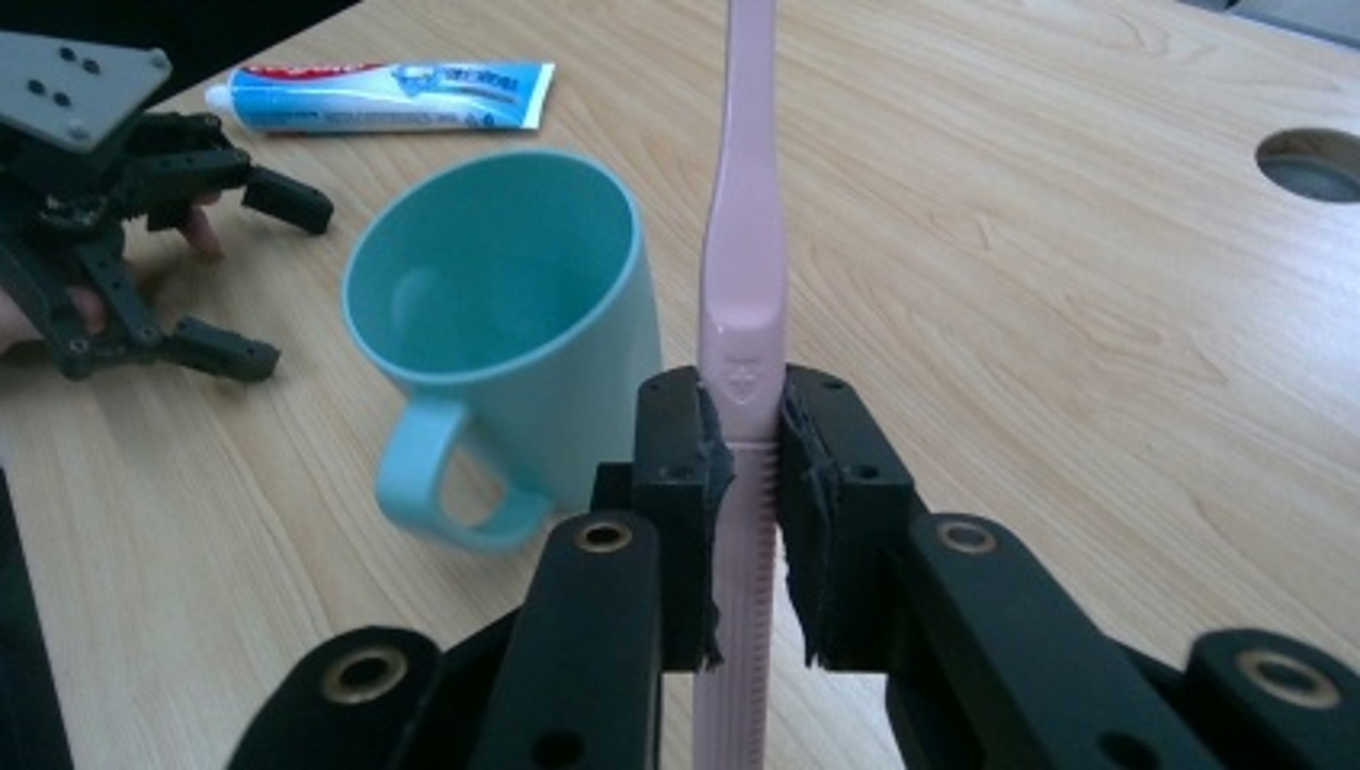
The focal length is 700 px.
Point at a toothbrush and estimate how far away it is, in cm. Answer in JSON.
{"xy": [742, 280], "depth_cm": 9.3}
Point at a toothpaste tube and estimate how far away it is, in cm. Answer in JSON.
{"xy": [421, 94], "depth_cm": 39.0}
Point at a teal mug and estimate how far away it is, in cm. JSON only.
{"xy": [498, 299], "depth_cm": 23.9}
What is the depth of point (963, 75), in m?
0.367
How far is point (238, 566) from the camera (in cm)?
26.6
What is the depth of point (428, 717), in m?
0.055
